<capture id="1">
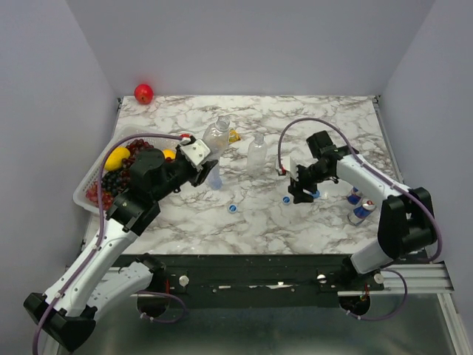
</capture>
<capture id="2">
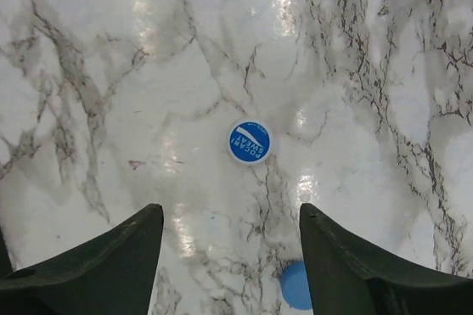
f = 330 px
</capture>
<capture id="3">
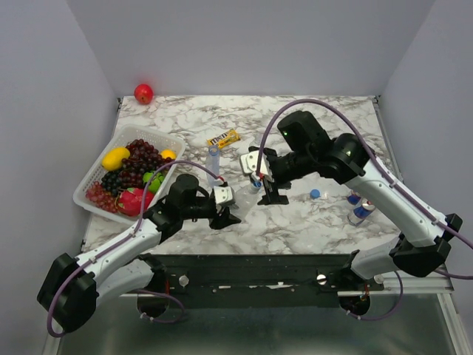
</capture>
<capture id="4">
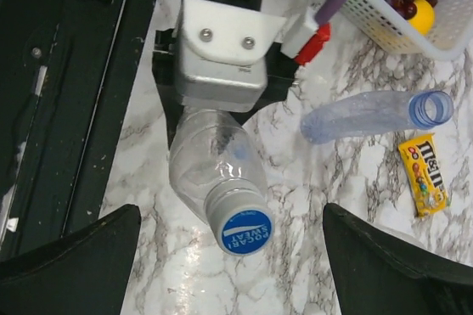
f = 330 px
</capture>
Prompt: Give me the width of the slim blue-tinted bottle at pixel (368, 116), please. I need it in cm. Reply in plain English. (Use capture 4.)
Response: Width-wise, the slim blue-tinted bottle at pixel (368, 116) comes in at 4.4 centimetres.

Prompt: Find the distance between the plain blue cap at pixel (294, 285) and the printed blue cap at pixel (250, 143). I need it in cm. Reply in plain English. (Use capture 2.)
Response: Between the plain blue cap at pixel (294, 285) and the printed blue cap at pixel (250, 143), the distance is 10.6 centimetres.

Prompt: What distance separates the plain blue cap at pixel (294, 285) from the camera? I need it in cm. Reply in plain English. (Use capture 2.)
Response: The depth at the plain blue cap at pixel (294, 285) is 23.2 centimetres.

